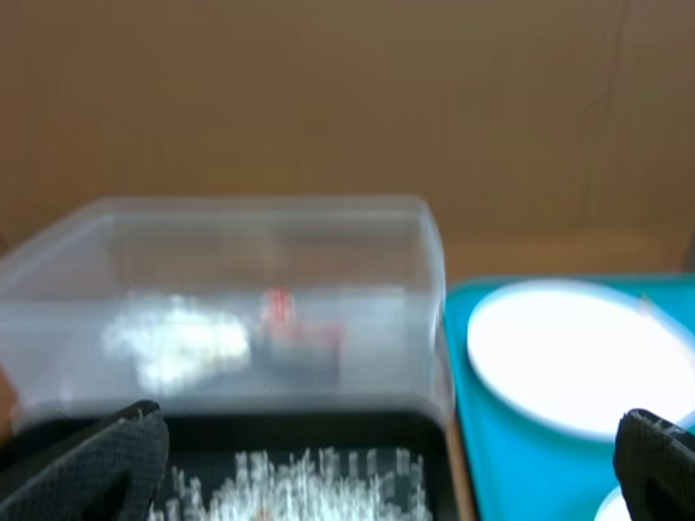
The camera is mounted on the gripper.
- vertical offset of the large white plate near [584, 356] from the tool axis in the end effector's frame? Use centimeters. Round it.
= 17 down
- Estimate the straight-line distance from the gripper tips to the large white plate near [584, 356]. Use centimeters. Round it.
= 34
